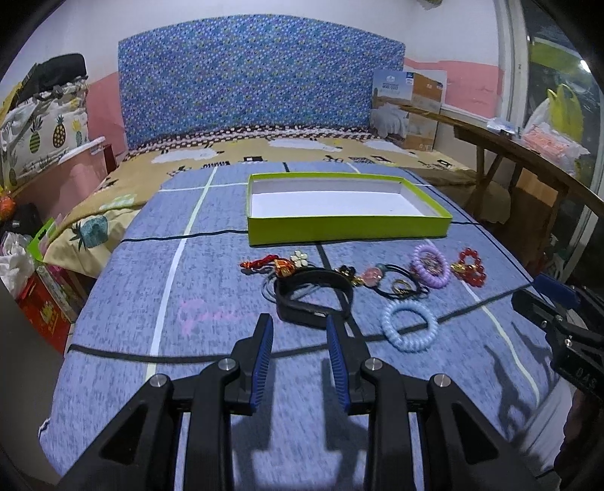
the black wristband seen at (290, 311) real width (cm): 7
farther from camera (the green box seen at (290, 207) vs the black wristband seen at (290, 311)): green box
